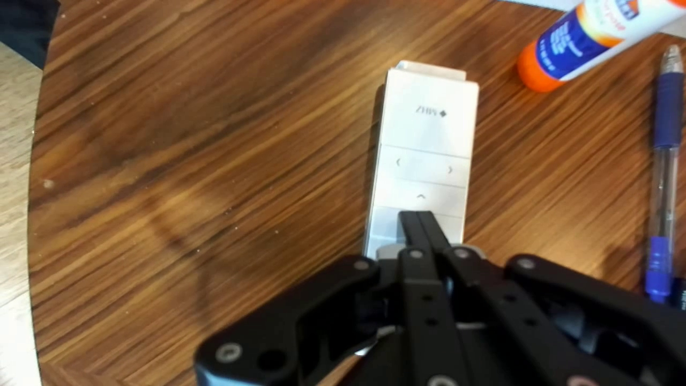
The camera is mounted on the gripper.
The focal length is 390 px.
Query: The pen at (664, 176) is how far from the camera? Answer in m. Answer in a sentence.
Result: In camera coordinates, the pen at (664, 176) has a depth of 0.205 m.
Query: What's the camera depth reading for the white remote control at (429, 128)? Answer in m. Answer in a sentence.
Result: Measured from the camera, the white remote control at (429, 128) is 0.182 m away.
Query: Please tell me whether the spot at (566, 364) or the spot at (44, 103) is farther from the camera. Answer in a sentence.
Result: From the camera's viewpoint, the farther of the spot at (566, 364) and the spot at (44, 103) is the spot at (44, 103).
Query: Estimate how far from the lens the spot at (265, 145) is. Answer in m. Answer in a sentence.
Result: The estimated depth of the spot at (265, 145) from the camera is 0.186 m.
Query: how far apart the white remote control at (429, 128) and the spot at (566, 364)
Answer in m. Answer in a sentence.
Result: The white remote control at (429, 128) and the spot at (566, 364) sit about 0.125 m from each other.
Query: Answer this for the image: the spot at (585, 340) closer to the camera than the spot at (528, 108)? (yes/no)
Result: yes
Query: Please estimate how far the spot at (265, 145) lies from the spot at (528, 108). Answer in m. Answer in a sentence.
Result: The spot at (265, 145) and the spot at (528, 108) are 0.136 m apart.
